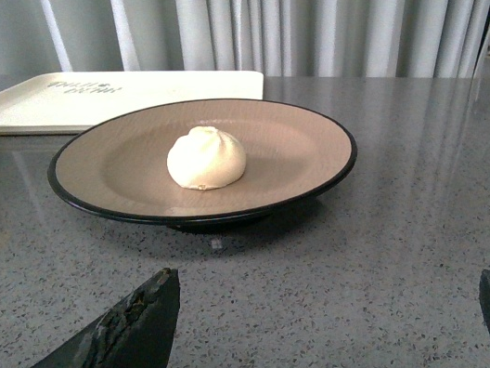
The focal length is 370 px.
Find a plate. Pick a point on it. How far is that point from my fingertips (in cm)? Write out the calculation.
Where the fingertips would meet: at (320, 279), depth ≈ 10.0 cm
Plate: at (109, 173), depth ≈ 27.0 cm
Forward = object depth - fingertip depth = 27.0 - 10.0 = 17.0 cm
Right of the fingertips ≈ -14.2 cm
Down from the fingertips ≈ -4.0 cm
Total distance = √(forward² + right² + down²) = √(17.0² + (-14.2)² + (-4.0)²) = 22.5 cm
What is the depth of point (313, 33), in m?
0.682
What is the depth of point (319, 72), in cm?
71.4
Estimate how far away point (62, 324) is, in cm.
19.4
